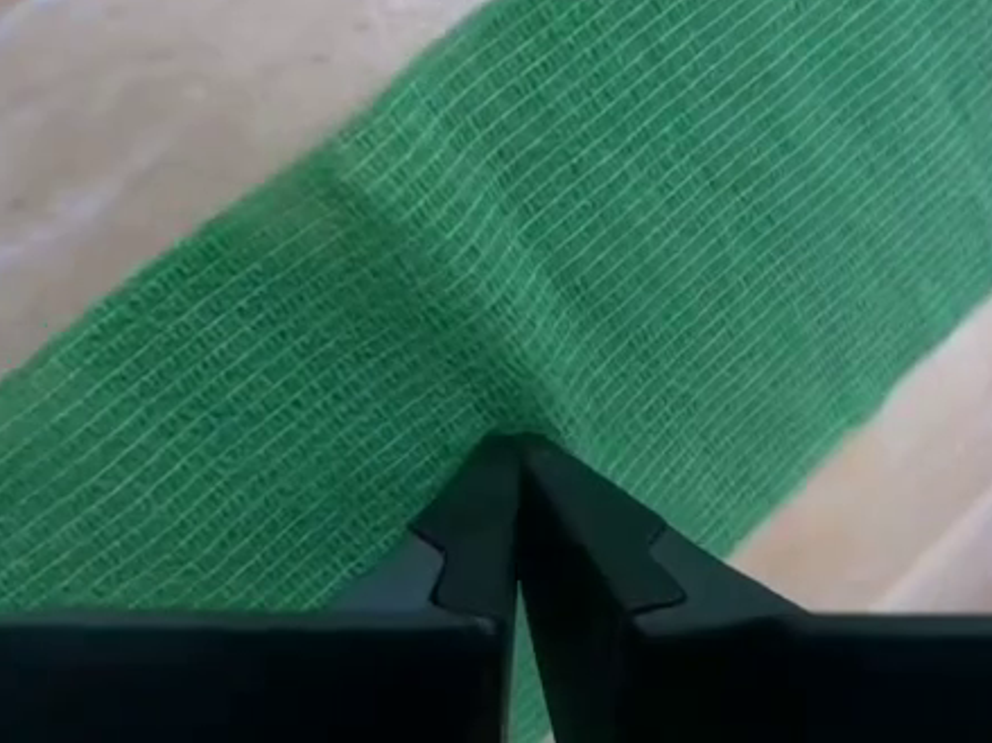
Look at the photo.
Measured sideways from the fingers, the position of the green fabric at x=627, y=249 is 17 mm right.
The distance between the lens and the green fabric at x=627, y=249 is 110 mm.
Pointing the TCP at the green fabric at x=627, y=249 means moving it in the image up.
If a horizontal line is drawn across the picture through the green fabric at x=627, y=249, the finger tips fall below it.
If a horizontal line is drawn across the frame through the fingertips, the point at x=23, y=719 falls below it.
